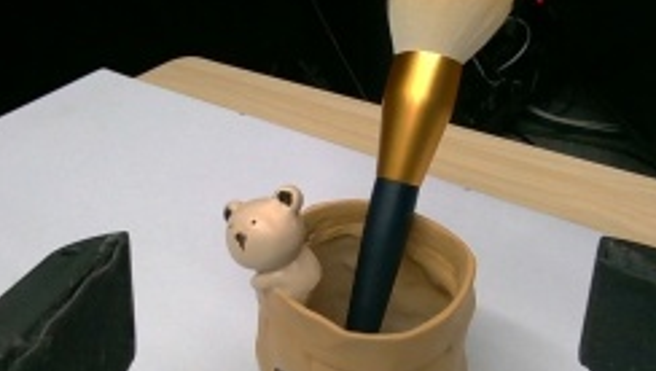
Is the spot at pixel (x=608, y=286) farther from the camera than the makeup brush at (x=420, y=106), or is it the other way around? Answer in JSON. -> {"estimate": "makeup brush at (x=420, y=106)"}
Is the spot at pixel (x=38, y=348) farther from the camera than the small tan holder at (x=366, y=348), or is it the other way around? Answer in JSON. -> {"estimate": "small tan holder at (x=366, y=348)"}
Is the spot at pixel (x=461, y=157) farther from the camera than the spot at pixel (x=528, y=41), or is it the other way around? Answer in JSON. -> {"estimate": "spot at pixel (x=528, y=41)"}
